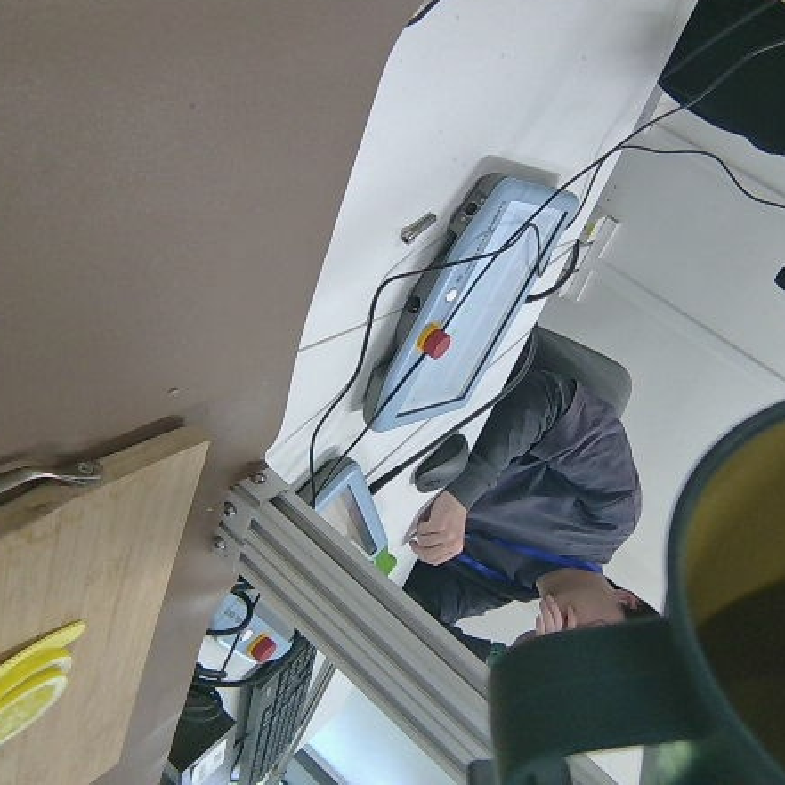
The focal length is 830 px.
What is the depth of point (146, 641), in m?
0.52
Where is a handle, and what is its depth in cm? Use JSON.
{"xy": [595, 687], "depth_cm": 11.6}
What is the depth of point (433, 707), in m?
0.46
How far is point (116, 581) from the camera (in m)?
0.44
